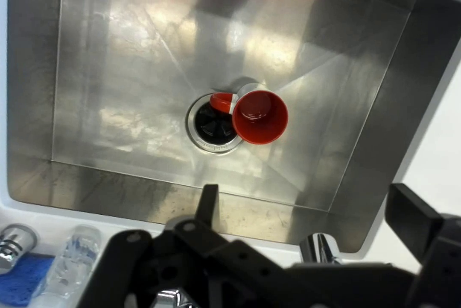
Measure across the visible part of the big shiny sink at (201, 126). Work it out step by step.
Actual size ≈ 59.0 cm
Edge pixels: (8, 126), (418, 126)
Apparent size = 418 - 8 = 410 px
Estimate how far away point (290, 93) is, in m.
0.59
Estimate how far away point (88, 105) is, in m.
0.55
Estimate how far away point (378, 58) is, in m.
0.58
